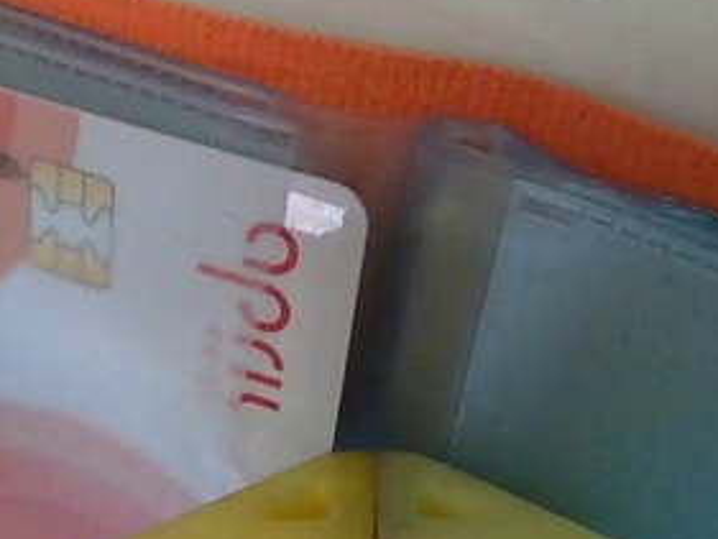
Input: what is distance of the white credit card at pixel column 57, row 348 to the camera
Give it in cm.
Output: 9.9 cm
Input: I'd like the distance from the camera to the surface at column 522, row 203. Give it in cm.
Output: 8.0 cm
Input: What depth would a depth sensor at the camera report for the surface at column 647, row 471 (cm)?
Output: 8.5 cm
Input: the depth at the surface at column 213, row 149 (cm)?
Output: 8.6 cm
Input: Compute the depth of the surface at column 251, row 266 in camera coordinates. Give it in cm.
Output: 8.8 cm
